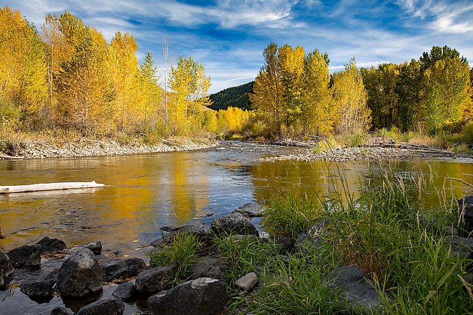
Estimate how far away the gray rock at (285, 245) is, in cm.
488.3
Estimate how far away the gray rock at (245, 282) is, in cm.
365.4
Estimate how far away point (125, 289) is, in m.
4.004
